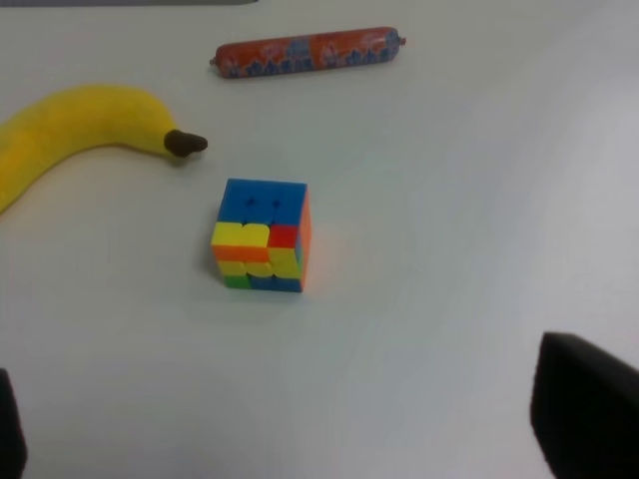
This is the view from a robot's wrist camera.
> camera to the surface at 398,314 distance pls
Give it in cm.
roughly 42.6 cm
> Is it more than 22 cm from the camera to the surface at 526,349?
yes
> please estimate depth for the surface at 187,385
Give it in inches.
roughly 15.9 in
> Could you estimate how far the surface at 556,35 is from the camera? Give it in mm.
roughly 641 mm
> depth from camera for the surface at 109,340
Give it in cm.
roughly 42.8 cm
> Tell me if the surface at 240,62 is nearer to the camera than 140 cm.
yes
